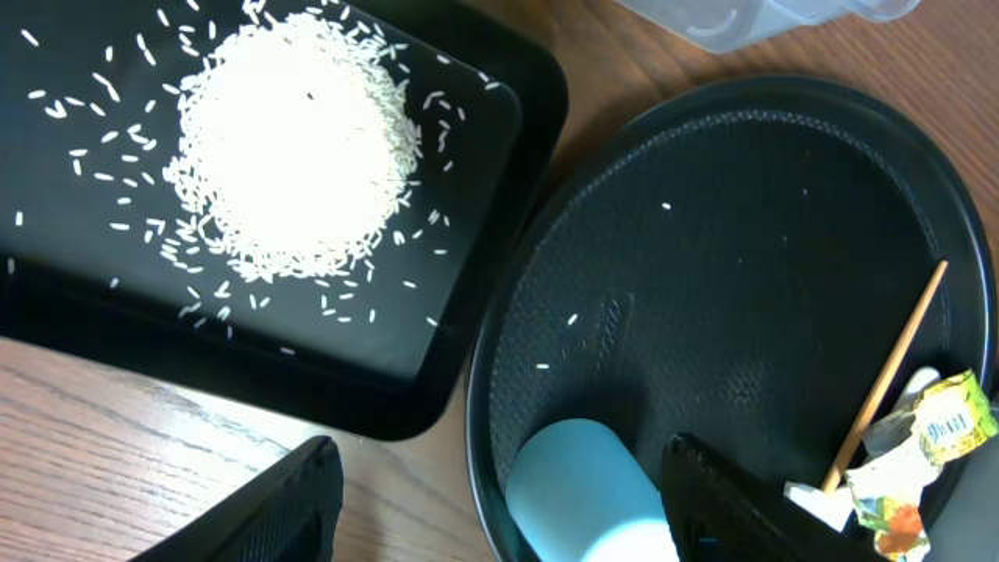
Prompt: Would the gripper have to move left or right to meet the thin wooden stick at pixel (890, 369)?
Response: right

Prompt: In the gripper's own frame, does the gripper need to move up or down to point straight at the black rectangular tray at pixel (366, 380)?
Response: down

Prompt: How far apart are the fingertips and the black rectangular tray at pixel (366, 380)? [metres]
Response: 0.176 metres

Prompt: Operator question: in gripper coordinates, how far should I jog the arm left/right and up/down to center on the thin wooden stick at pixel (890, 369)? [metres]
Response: right: 0.260 metres and down: 0.128 metres

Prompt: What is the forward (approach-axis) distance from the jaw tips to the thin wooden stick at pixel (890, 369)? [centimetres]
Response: 20.6 centimetres

